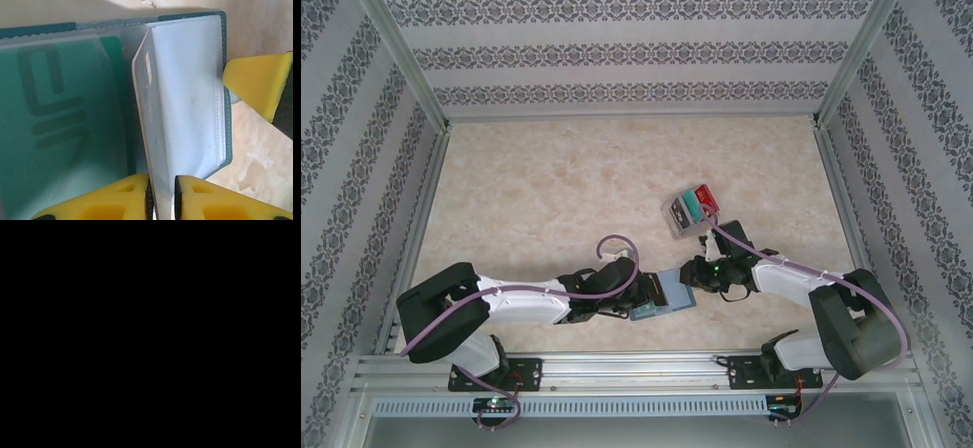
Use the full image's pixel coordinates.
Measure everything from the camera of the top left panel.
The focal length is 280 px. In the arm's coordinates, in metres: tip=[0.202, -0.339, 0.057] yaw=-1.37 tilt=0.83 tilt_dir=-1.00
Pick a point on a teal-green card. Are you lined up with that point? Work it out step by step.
Teal-green card: pixel (42, 128)
Going straight down, the gripper lands at: (106, 156)
Error right in the picture ≈ -0.025 m
Error up in the picture ≈ 0.018 m
Picture right, in the arm's axes = (cos(yaw), sin(yaw)) = (cos(-1.37), sin(-1.37)) = (0.199, -0.980)
Picture up, in the arm's axes = (-sin(yaw), cos(yaw)) = (0.980, 0.199)
Move = error right × picture right + error up × picture up = -0.025 × (0.199, -0.980) + 0.018 × (0.980, 0.199) = (0.013, 0.028) m
New position = tip + move = (0.202, -0.339) + (0.013, 0.028) = (0.215, -0.311) m
Distance to move = √(0.013² + 0.028²) = 0.031 m
Lined up (within 0.02 m)? 0.031 ≥ 0.02, so no
